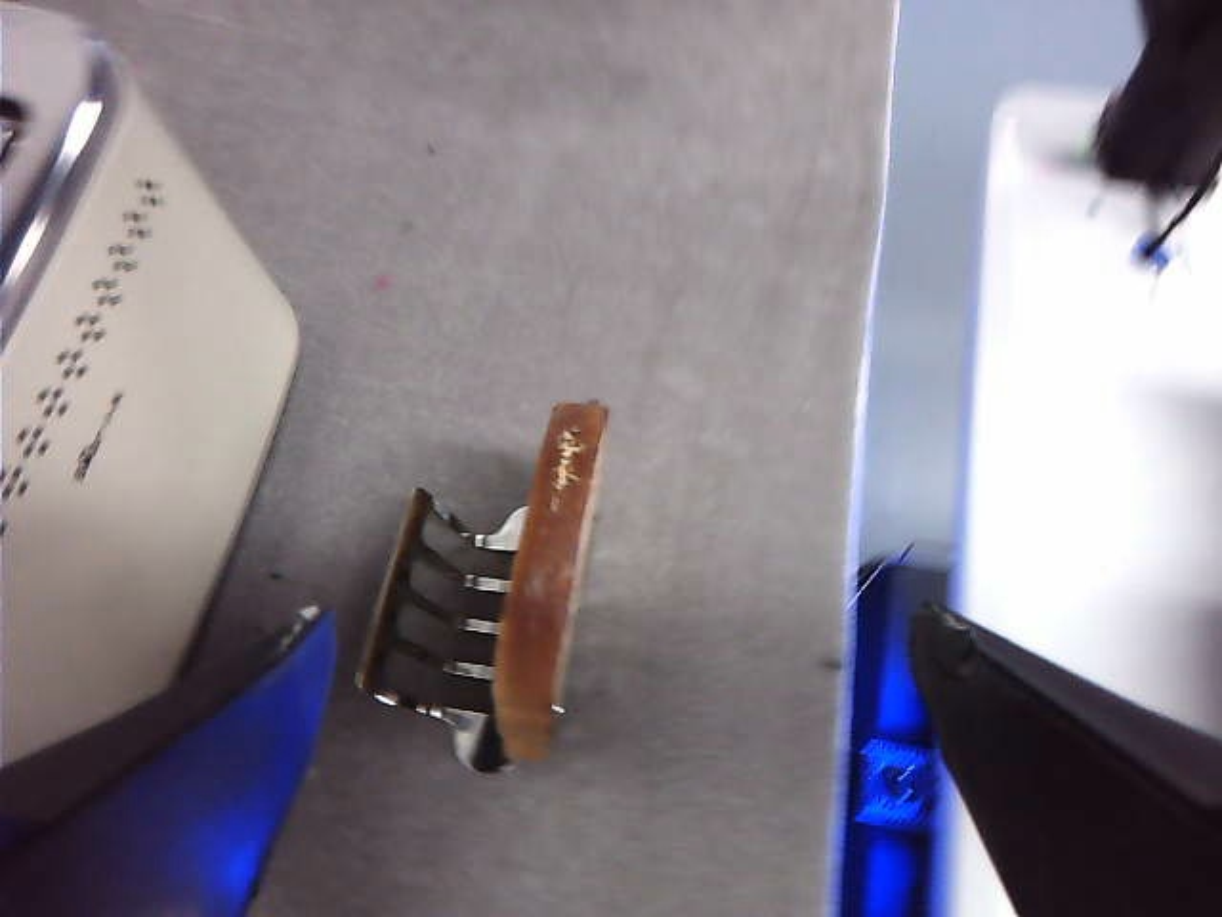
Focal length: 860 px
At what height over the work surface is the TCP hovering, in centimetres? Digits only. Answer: 24.6
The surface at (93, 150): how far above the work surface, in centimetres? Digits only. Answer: 17.4
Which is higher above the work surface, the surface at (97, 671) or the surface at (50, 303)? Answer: surface at (50, 303)
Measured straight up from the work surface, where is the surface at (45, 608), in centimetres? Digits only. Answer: 11.1
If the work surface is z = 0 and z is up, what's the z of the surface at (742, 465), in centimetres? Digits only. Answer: 0.0
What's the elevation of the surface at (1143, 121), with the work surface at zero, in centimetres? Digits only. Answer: 3.9
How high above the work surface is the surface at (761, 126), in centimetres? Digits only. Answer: 0.0
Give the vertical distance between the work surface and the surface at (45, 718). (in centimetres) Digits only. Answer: 8.6
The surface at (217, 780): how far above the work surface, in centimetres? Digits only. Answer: 28.8
